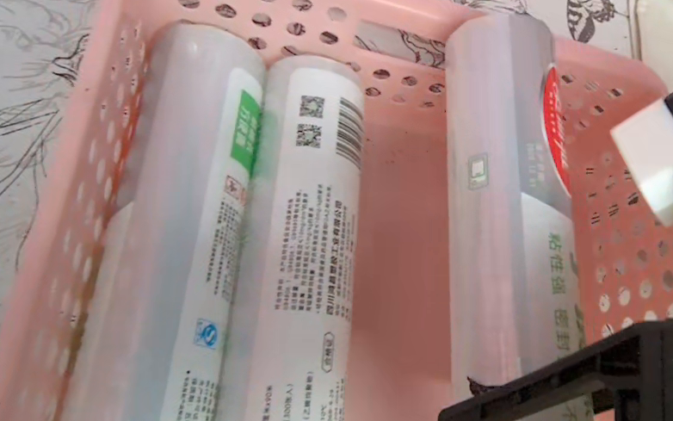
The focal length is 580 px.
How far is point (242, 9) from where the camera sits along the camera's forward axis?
253 mm

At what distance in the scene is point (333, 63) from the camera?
0.26 metres

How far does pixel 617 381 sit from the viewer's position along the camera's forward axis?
5.58 inches

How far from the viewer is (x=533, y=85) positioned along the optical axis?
0.22 metres

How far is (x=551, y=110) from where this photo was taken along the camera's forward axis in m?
0.22

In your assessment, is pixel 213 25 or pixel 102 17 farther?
pixel 213 25

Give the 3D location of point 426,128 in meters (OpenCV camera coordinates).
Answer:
(0.051, -0.043, 0.314)

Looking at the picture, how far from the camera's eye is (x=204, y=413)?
0.22 m

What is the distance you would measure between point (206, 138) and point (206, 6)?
5.5cm

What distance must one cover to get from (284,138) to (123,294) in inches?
3.18

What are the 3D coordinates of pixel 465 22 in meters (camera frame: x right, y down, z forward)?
(0.057, -0.077, 0.243)

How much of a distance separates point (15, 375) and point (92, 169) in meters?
0.06

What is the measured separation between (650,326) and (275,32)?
0.19 meters

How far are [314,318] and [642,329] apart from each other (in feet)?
0.40

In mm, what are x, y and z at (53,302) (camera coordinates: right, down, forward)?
(-79, 24, 194)

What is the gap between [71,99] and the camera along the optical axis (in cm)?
19.7

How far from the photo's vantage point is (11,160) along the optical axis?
272 mm

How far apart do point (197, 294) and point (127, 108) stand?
0.256ft

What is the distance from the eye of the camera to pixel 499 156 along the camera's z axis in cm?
21.3
